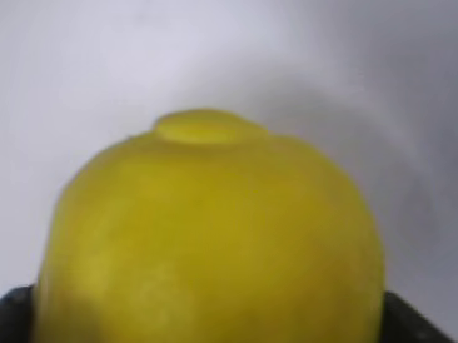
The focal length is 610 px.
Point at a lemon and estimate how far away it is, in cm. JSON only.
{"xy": [208, 291], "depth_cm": 8.4}
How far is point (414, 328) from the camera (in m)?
0.099
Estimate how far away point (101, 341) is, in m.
0.086
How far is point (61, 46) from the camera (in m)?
0.157
